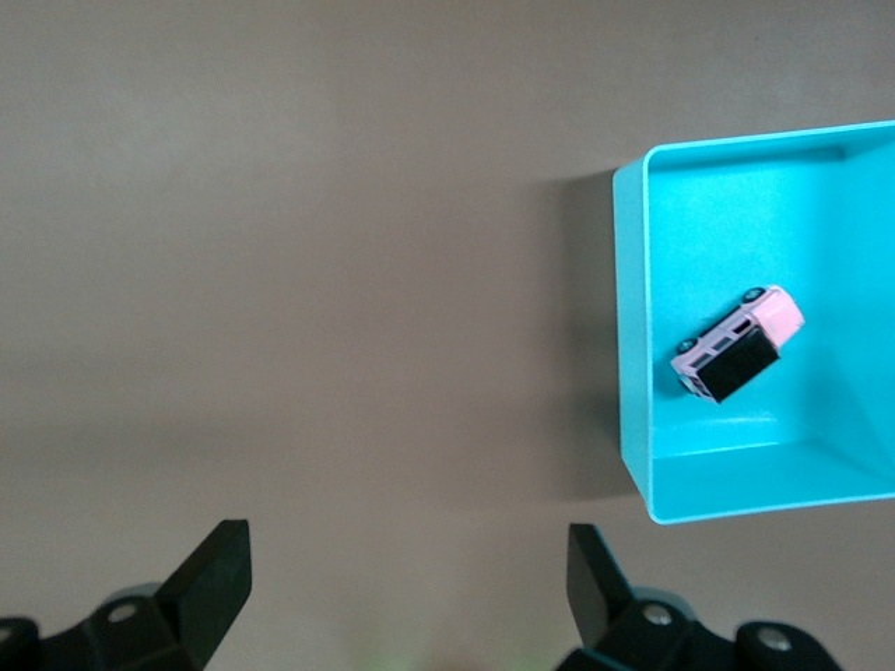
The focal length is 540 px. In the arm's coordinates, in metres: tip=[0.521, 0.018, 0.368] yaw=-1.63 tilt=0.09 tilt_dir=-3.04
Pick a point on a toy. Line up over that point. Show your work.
Toy: pixel (716, 362)
Spot straight below the gripper: (430, 323)
Offset right in the image ≈ 0.263 m
Offset up in the image ≈ -0.033 m
Image right, in the arm's axes = (cos(yaw), sin(yaw)) = (cos(-1.63), sin(-1.63)) = (-0.059, -0.998)
Image up, in the arm's axes = (-sin(yaw), cos(yaw)) = (0.998, -0.059)
Move = offset right × image right + offset up × image up = 0.263 × (-0.059, -0.998) + (-0.033) × (0.998, -0.059) = (-0.048, -0.261) m
New position = tip + move = (0.521, 0.018) + (-0.048, -0.261) = (0.473, -0.243) m
Distance to move = √((-0.048)² + (-0.261)²) = 0.265 m
Lined up already (within 0.02 m)? 0.265 ≥ 0.02, so no
